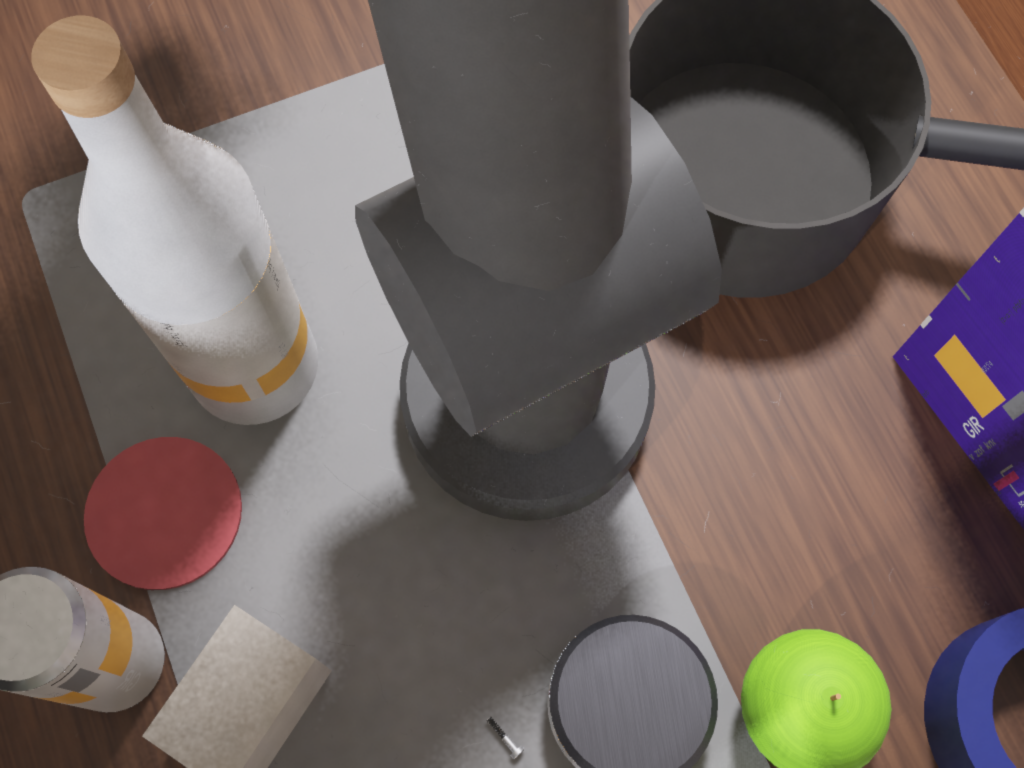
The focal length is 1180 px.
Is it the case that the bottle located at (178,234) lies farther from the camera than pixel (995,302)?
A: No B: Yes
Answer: A
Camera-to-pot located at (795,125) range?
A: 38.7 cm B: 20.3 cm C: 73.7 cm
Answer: C
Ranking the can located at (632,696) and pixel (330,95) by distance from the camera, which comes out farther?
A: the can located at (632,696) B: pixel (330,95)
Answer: B
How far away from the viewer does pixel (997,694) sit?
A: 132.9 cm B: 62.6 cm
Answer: B
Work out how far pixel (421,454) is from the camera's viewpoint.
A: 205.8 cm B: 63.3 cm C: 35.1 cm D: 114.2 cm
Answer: B
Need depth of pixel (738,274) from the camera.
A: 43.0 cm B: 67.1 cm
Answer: B
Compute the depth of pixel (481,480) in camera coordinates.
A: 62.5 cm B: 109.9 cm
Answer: A
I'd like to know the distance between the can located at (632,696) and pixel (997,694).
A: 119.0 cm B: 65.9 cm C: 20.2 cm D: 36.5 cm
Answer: C
